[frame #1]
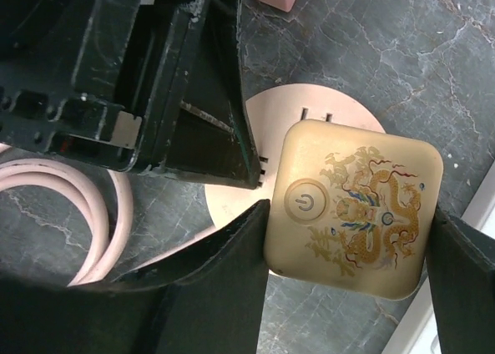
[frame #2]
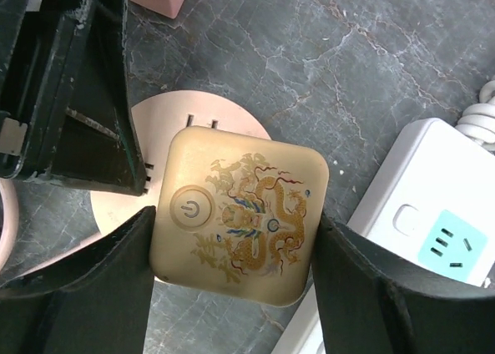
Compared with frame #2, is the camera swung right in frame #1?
No

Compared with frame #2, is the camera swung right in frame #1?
No

